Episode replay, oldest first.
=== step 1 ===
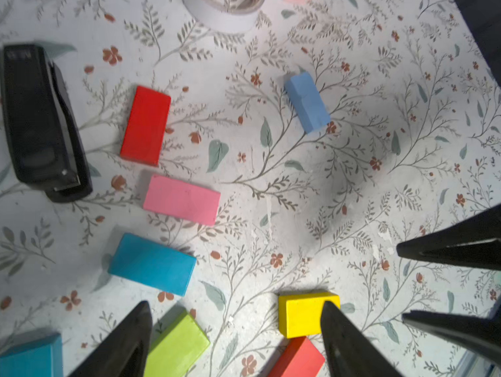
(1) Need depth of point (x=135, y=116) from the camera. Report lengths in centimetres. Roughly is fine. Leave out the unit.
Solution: 18
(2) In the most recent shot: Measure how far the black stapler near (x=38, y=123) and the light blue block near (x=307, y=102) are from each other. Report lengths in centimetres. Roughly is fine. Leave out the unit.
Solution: 24
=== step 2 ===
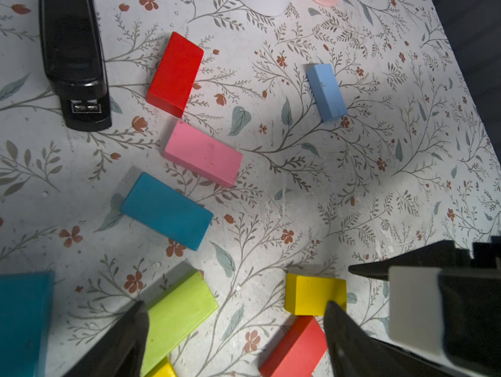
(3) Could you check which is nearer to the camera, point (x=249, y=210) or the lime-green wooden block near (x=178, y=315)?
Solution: lime-green wooden block near (x=178, y=315)
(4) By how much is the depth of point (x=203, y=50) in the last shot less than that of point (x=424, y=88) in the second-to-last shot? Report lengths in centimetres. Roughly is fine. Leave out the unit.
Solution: 17
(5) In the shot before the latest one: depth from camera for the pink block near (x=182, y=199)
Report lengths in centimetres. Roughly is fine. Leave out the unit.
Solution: 18
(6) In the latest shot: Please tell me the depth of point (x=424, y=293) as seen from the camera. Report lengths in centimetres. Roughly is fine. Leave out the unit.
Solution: 9
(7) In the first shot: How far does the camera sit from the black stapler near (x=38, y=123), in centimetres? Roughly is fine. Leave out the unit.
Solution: 13
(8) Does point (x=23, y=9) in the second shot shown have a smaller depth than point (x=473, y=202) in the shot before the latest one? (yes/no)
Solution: yes
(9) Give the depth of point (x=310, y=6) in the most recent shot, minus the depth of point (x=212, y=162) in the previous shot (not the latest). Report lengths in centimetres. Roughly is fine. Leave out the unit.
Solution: 8
